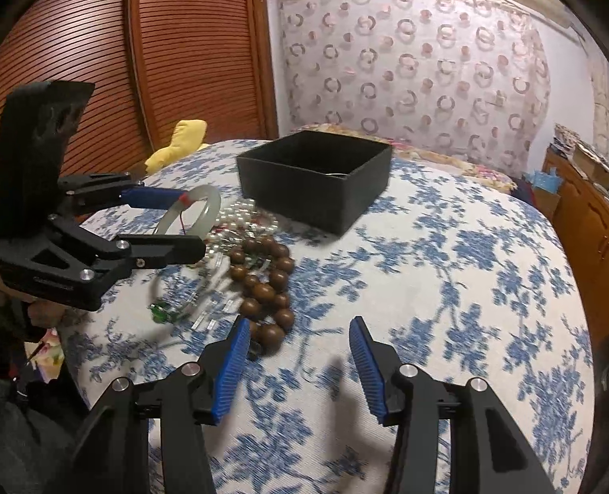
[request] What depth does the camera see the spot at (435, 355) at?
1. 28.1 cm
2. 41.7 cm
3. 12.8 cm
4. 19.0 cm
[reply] 3
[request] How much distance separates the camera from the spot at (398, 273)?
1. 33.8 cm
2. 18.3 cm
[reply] 2
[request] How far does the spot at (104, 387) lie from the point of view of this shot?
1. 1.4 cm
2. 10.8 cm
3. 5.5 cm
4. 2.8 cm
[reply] 2
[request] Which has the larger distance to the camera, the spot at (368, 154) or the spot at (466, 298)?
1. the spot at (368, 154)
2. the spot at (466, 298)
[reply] 1
